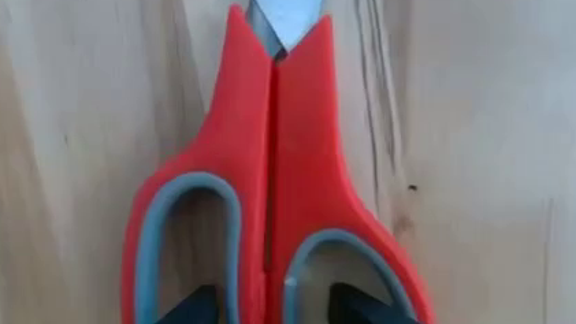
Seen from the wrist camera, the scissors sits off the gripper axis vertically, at 38 millimeters up.
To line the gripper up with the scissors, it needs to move 6 millimeters left.
